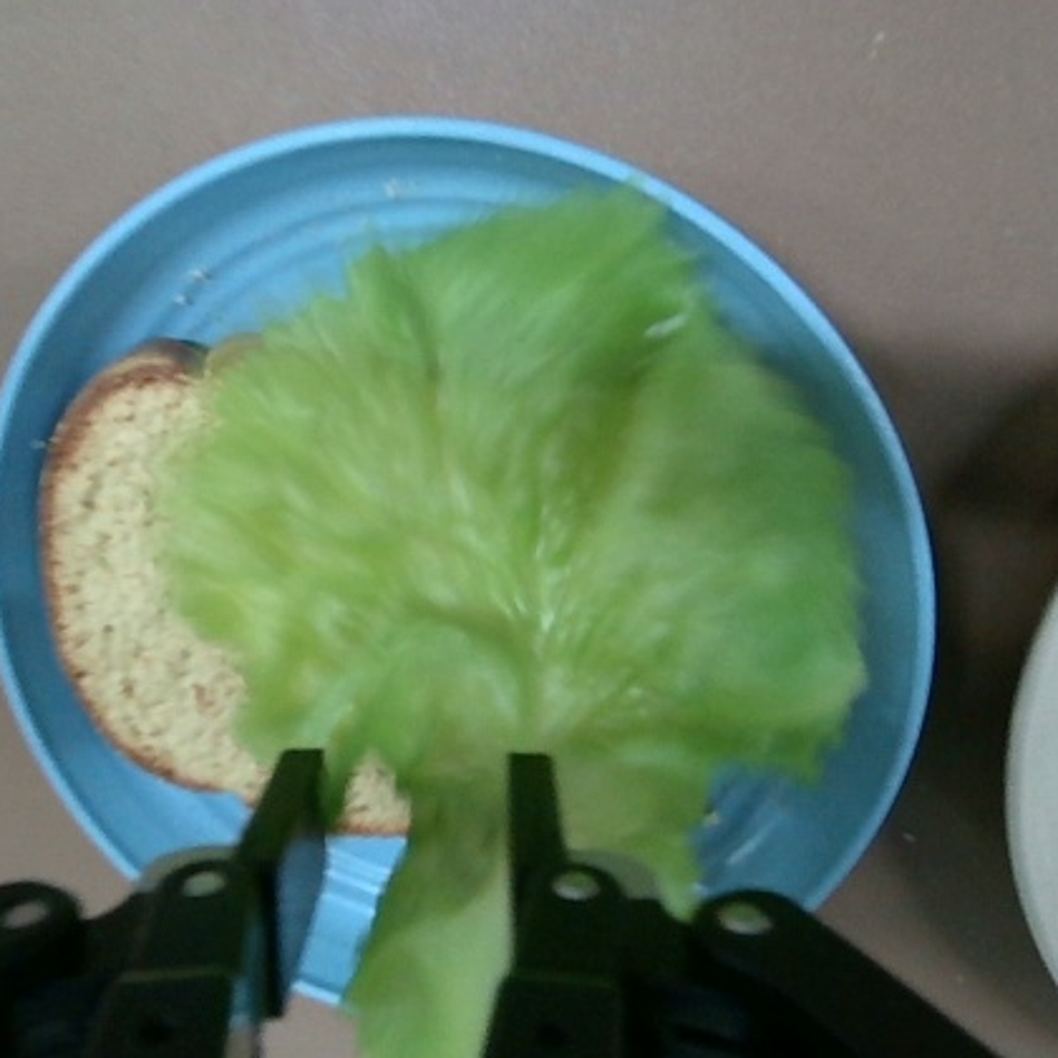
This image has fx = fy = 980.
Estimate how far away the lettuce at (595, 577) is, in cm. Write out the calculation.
Actual size ≈ 11.8 cm
Opposite edges: (237, 730), (846, 471)
Apparent size = √((846 − 237)² + (730 − 471)²) = 662 px
Depth = focal length × actual size ÷ apparent size = 980 × 11.8 ÷ 662 = 17.5 cm
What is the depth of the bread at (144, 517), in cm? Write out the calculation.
Actual size ≈ 10.1 cm
Opposite edges: (132, 352), (163, 777)
Apparent size = √((163 − 132)² + (777 − 352)²) = 426 px
Depth = focal length × actual size ÷ apparent size = 980 × 10.1 ÷ 426 = 23.2 cm
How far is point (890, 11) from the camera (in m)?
0.19
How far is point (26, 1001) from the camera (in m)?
0.10
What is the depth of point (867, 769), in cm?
19.7
